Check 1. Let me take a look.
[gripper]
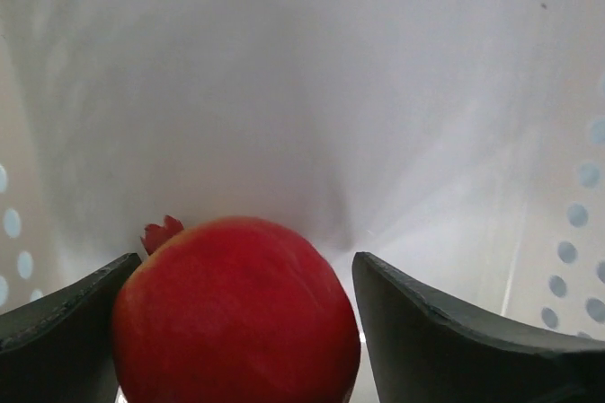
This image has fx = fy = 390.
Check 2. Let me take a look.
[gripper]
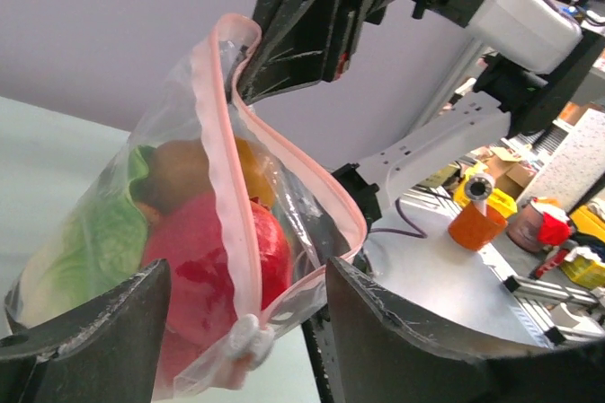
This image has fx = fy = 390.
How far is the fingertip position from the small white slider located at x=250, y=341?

28 millimeters.

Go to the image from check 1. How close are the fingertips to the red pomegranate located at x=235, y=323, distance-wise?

51 millimeters.

